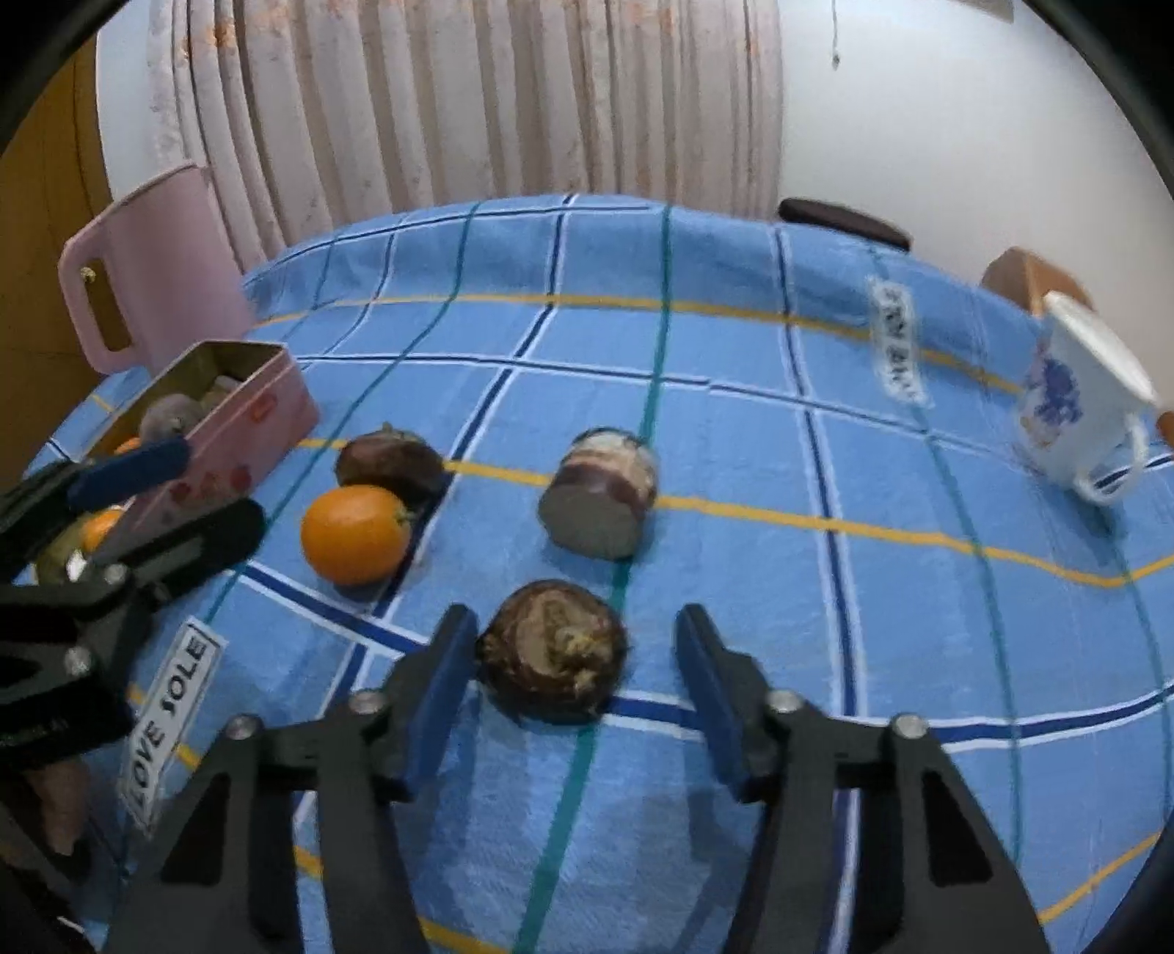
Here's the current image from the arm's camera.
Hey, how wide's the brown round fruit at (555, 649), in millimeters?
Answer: 38 millimeters or so.
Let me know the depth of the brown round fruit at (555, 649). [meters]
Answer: Somewhere near 0.109 meters.
